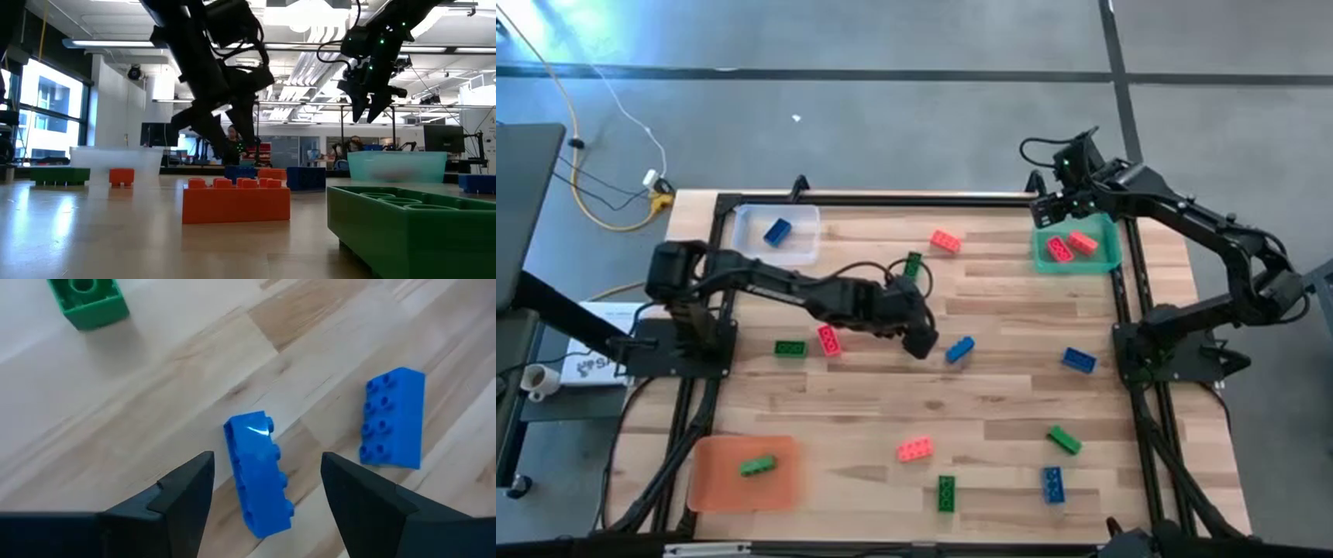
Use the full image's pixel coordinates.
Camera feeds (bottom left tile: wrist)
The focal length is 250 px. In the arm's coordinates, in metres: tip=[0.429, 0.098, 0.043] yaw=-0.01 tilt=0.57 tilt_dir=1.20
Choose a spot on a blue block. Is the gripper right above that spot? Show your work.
Blue block: at (259, 474)
Going straight down, the gripper lands at: (259, 465)
Error right in the image ≈ 0.000 m
Error up in the image ≈ -0.005 m
Image right, in the arm's axes = (cos(yaw), sin(yaw)) = (cos(-0.01), sin(-0.01)) = (1.000, -0.010)
Image up, in the arm's axes = (-sin(yaw), cos(yaw)) = (0.010, 1.000)
Move = error right × image right + error up × image up = 0.000 × (1.000, -0.010) + (-0.005) × (0.010, 1.000) = (0.000, -0.005) m
Goal = tip + move = (0.429, 0.098) + (0.000, -0.005) = (0.429, 0.093) m
Distance to move = √(0.000² + (-0.005)²) = 0.005 m
Lined up (within 0.02 m)? 0.005 < 0.02, so yes
